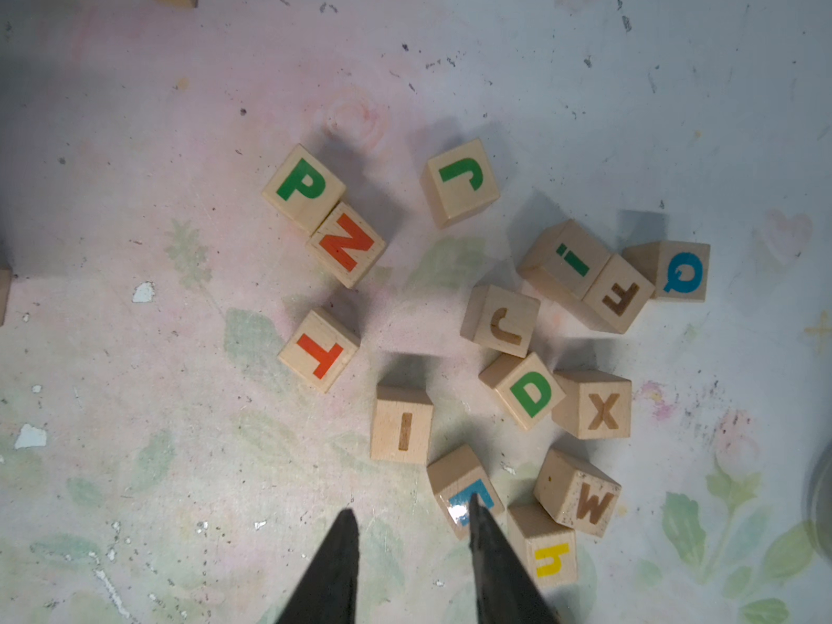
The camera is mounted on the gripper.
Hey, is the wooden block seen at (458, 179) more than 2 inches away from the gripper's fingertips if you measure in a straight line? Yes or no? Yes
To bring the wooden block seen at (458, 179) over to the green letter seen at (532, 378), does the robot need to move it down or up in the image? down
Quick one: is the green letter right or left of the gripper in the frame? right
